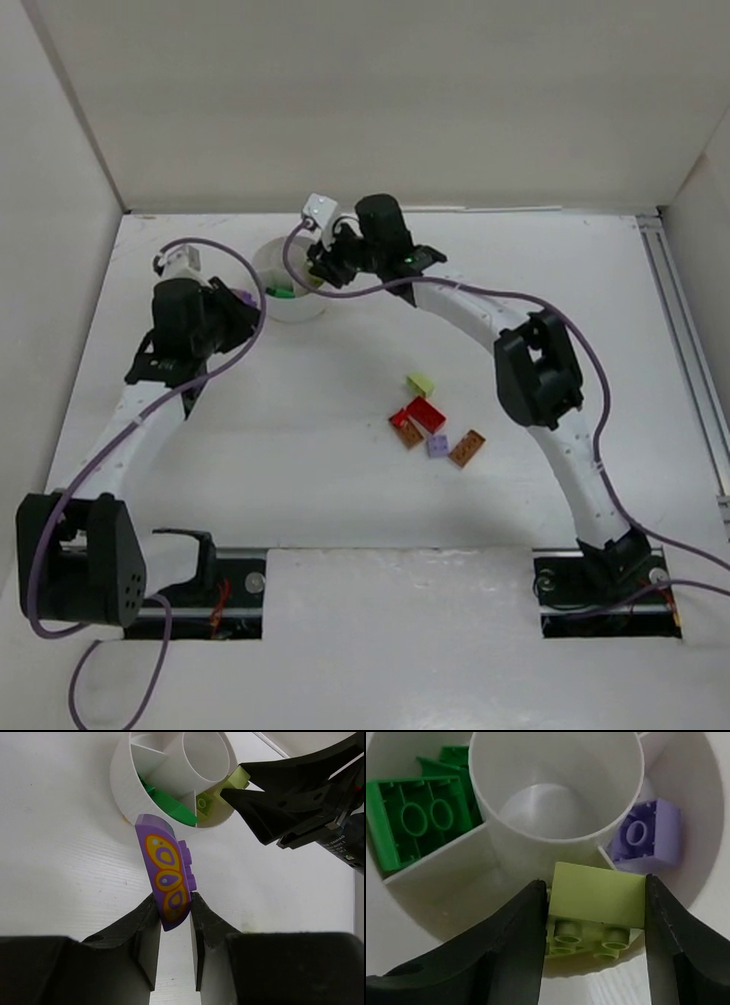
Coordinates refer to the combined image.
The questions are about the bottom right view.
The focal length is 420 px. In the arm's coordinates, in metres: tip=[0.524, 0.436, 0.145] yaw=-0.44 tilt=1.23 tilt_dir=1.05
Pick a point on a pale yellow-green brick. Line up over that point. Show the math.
Pale yellow-green brick: at (595, 891)
Going straight down, the gripper lands at: (596, 887)
Error right in the picture ≈ -0.003 m
Error up in the picture ≈ -0.004 m
Picture right, in the arm's axes = (cos(yaw), sin(yaw)) = (cos(-0.44), sin(-0.44)) = (0.905, -0.426)
Picture up, in the arm's axes = (-sin(yaw), cos(yaw)) = (0.426, 0.905)
Move = error right · picture right + error up · picture up = -0.003 · (0.905, -0.426) + (-0.004) · (0.426, 0.905) = (-0.004, -0.002) m
Target = tip + move = (0.524, 0.436) + (-0.004, -0.002) = (0.520, 0.434) m
Length of the move = √((-0.004)² + (-0.002)²) = 0.004 m
Lined up before the move (within 0.02 m)? 0.004 < 0.02, so yes
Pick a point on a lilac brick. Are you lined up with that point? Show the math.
Lilac brick: at (646, 834)
Going straight down, the gripper lands at: (596, 887)
Error right in the picture ≈ 0.034 m
Error up in the picture ≈ 0.039 m
Picture right, in the arm's axes = (cos(yaw), sin(yaw)) = (cos(-0.44), sin(-0.44)) = (0.905, -0.426)
Picture up, in the arm's axes = (-sin(yaw), cos(yaw)) = (0.426, 0.905)
Move = error right · picture right + error up · picture up = 0.034 · (0.905, -0.426) + 0.039 · (0.426, 0.905) = (0.047, 0.021) m
Target = tip + move = (0.524, 0.436) + (0.047, 0.021) = (0.571, 0.457) m
Length of the move = √(0.047² + 0.021²) = 0.051 m
Lined up (within 0.02 m)? 0.051 ≥ 0.02, so no
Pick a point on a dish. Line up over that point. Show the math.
Dish: at (700, 762)
Going straight down, the gripper lands at: (596, 887)
Error right in the picture ≈ 0.052 m
Error up in the picture ≈ 0.065 m
Picture right, in the arm's axes = (cos(yaw), sin(yaw)) = (cos(-0.44), sin(-0.44)) = (0.905, -0.426)
Picture up, in the arm's axes = (-sin(yaw), cos(yaw)) = (0.426, 0.905)
Move = error right · picture right + error up · picture up = 0.052 · (0.905, -0.426) + 0.065 · (0.426, 0.905) = (0.075, 0.037) m
Target = tip + move = (0.524, 0.436) + (0.075, 0.037) = (0.599, 0.473) m
Length of the move = √(0.075² + 0.037²) = 0.084 m
Lined up before the move (within 0.02 m)? 0.084 ≥ 0.02, so no
